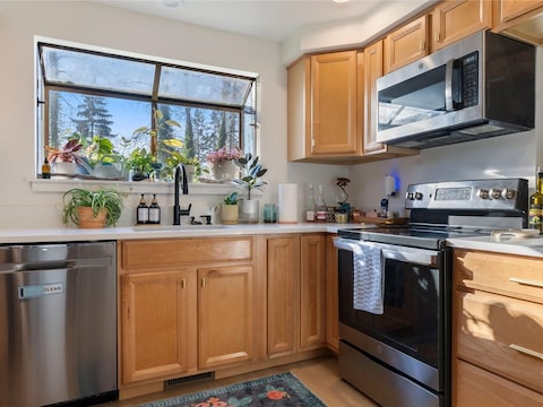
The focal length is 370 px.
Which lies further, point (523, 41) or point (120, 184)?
point (120, 184)

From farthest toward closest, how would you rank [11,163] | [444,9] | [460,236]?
[11,163] → [444,9] → [460,236]

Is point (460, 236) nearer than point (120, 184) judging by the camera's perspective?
Yes

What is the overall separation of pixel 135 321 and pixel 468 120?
1942 millimetres

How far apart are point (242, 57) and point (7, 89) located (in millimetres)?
1536

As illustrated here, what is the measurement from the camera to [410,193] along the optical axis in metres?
2.38

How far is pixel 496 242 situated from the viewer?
4.52 feet

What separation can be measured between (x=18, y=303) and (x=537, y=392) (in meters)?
2.14

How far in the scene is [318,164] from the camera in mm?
3094

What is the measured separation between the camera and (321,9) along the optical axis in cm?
245

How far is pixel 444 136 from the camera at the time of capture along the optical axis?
206 centimetres

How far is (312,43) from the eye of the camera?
2.63 metres

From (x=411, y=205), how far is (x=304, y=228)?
2.30 feet

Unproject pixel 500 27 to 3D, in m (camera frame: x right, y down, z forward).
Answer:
(1.05, -0.81, 1.66)

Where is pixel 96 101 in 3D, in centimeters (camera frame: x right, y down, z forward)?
(-123, -73, 273)

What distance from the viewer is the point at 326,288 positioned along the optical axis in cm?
241

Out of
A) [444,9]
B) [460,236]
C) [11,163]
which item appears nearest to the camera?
[460,236]

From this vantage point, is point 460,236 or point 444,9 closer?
point 460,236

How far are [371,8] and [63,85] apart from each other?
2130 mm

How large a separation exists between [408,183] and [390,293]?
1.04 metres

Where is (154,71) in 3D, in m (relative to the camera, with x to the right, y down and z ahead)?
(-0.87, -0.98, 2.84)

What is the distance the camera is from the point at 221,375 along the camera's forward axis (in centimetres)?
224

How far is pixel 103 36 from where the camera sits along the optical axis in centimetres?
252
